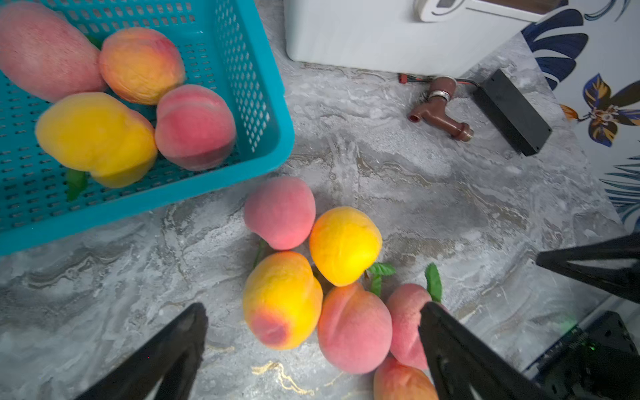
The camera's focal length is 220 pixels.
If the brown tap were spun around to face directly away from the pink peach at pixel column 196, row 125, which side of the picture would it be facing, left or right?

right

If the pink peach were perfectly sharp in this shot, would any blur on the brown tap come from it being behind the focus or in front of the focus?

behind the focus

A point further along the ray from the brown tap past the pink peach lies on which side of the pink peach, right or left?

left

